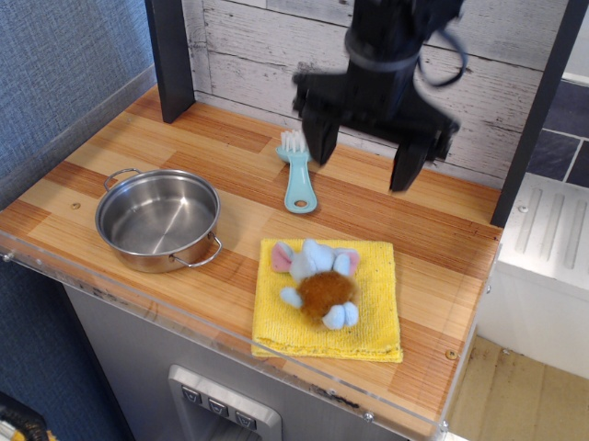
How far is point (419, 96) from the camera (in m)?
0.332
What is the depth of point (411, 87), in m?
0.336
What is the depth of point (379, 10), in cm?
26.7
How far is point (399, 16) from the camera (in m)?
0.263
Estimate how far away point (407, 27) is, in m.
0.274
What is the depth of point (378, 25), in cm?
27.4
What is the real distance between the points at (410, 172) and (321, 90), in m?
0.074
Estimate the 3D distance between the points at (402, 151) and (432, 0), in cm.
9.6
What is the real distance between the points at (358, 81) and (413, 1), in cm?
6.5
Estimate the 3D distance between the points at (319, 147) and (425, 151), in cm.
7.2
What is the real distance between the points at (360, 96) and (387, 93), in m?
0.018
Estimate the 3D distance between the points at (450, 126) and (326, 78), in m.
0.080
